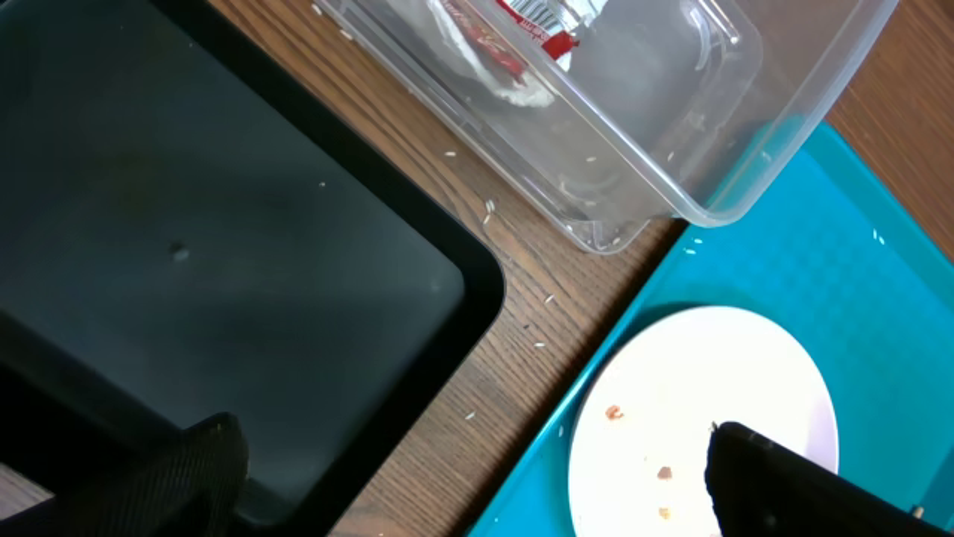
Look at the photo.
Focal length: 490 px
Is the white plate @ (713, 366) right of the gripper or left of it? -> Right.
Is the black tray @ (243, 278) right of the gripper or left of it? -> Left.
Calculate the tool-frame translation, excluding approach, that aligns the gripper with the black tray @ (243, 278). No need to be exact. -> 12 cm to the left, 4 cm down.
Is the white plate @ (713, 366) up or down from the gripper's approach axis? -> Down.
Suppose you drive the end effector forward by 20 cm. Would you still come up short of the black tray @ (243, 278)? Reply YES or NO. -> NO.
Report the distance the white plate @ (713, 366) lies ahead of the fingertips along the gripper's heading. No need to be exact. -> 17 cm.
